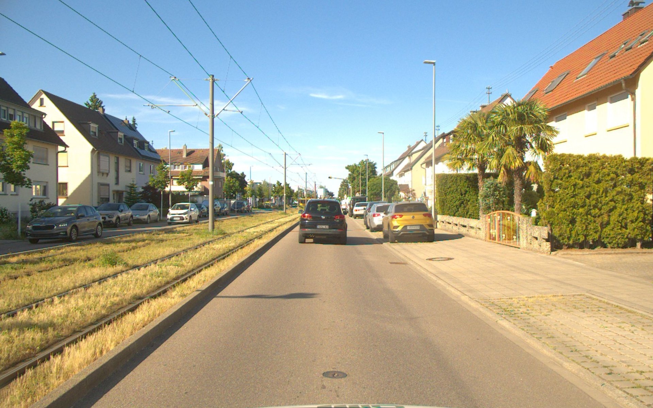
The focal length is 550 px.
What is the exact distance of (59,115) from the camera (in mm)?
52892

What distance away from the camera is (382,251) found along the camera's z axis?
18058 mm

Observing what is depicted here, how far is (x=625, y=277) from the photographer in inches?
412

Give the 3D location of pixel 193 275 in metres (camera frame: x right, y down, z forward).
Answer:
(-2.71, 1.40, 10.79)

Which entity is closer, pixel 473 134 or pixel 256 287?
pixel 256 287

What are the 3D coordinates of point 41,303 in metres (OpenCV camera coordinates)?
(-4.19, 1.42, 7.92)

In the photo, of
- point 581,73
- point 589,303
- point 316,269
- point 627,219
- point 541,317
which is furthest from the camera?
point 581,73

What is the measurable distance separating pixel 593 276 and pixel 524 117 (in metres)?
12.0

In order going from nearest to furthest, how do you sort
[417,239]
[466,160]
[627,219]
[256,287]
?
1. [256,287]
2. [627,219]
3. [417,239]
4. [466,160]

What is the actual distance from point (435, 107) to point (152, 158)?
162ft

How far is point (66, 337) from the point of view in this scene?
625 centimetres

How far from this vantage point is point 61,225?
869 inches

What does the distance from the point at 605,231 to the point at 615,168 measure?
66.1 inches

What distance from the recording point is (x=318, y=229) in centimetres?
1993

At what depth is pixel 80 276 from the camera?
35.0 ft

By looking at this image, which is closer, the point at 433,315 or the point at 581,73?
the point at 433,315

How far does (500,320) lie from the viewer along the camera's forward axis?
7369mm

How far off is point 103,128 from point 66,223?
42896mm

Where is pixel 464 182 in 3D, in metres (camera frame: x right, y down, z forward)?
(6.99, -0.93, 28.85)

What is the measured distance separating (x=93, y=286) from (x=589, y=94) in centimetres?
2190

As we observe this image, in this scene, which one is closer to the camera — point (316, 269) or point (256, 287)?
point (256, 287)

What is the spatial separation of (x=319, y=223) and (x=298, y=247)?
1.55 meters

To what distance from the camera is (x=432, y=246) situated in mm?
19060
